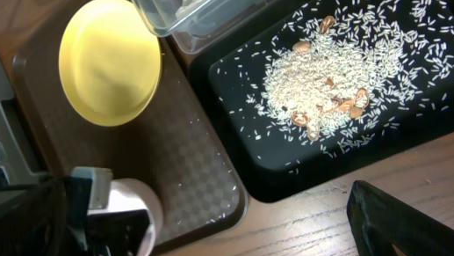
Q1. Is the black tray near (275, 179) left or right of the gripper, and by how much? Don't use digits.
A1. nine centimetres to the right

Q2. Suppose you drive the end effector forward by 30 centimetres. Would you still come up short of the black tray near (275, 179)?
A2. no

